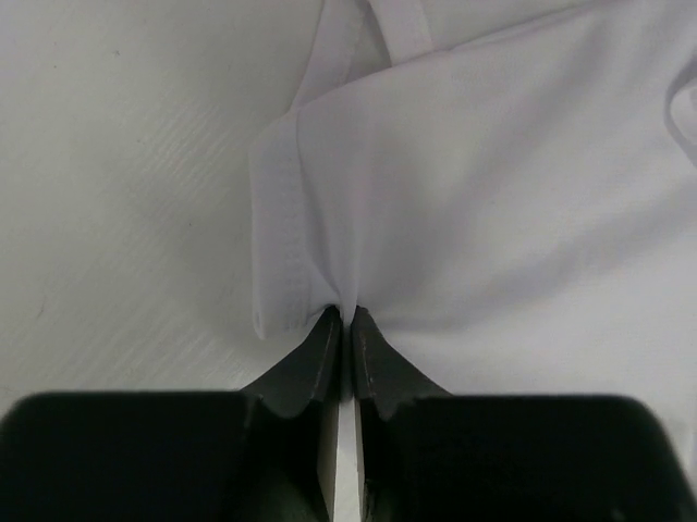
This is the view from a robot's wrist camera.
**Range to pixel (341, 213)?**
135 mm

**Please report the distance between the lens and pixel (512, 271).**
145 mm

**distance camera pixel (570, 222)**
144 mm

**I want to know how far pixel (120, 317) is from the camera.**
141 mm

